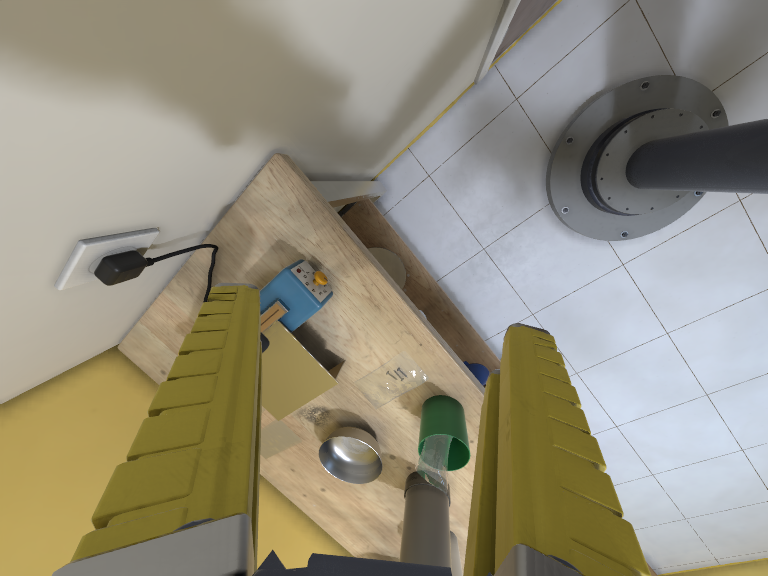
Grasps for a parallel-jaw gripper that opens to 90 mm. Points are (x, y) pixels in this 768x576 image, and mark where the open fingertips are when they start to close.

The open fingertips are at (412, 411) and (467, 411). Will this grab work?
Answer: No

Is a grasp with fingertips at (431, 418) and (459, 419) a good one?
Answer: No

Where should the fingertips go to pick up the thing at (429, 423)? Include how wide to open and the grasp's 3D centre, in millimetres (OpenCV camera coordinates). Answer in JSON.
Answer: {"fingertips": [[414, 424], [469, 423]], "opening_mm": 89, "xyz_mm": [96, 226, 452]}

